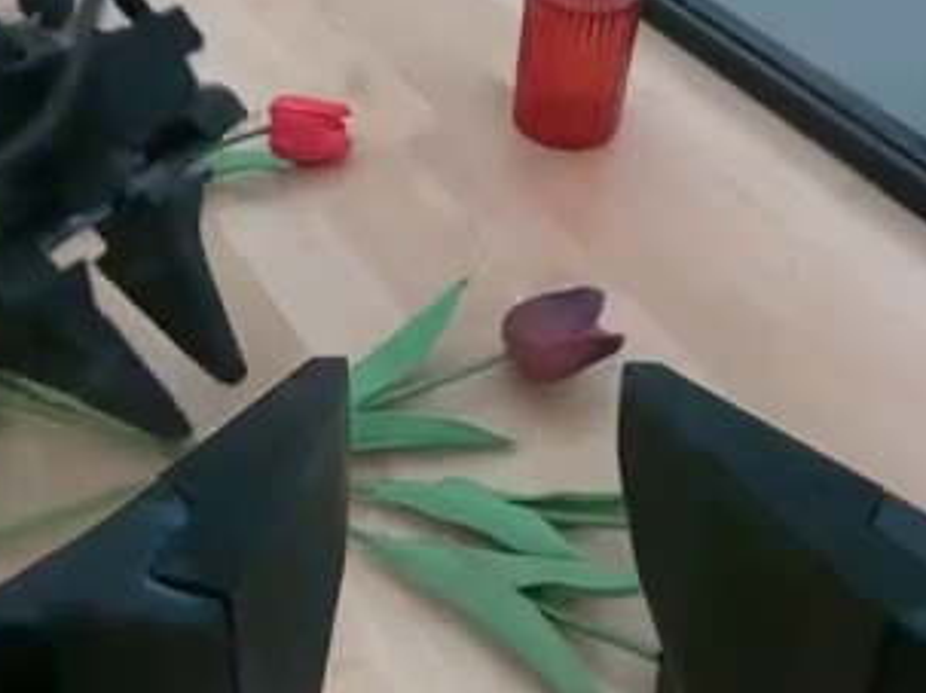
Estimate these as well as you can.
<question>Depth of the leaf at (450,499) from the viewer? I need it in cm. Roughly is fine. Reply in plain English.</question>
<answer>The camera depth at the leaf at (450,499) is 37 centimetres.</answer>
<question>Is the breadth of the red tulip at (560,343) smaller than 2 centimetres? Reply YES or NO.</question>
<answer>NO</answer>
